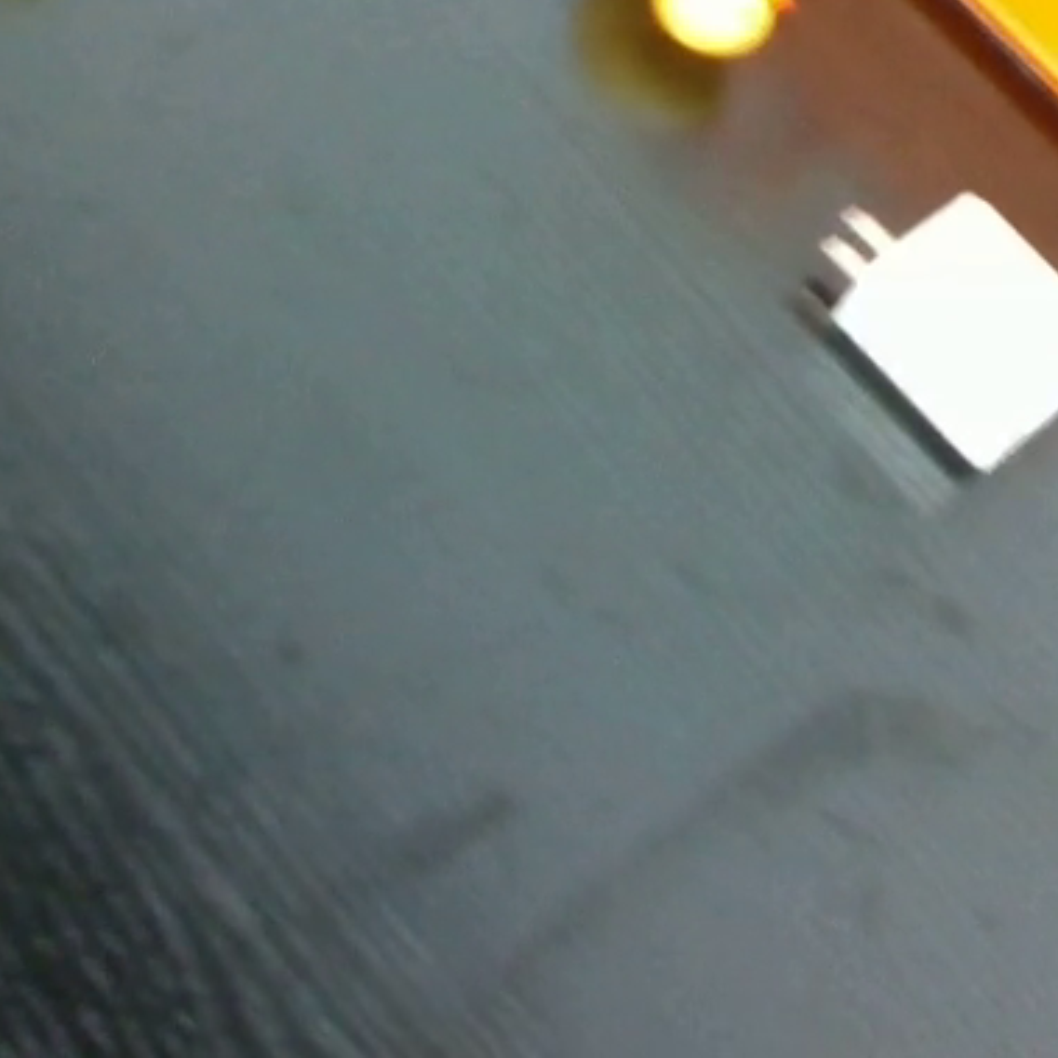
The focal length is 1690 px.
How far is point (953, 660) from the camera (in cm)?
40.6
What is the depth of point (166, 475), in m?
0.362
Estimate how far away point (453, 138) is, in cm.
43.7
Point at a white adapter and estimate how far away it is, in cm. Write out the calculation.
Location: (956, 305)
Opposite edges: (890, 377), (1027, 241)
Size in pixels = √((1027 - 890)² + (377 - 241)²) = 193 px
Actual size ≈ 5.1 cm
Distance from the camera = focal length · actual size / size in pixels = 1690 · 5.1 / 193 = 44.7 cm
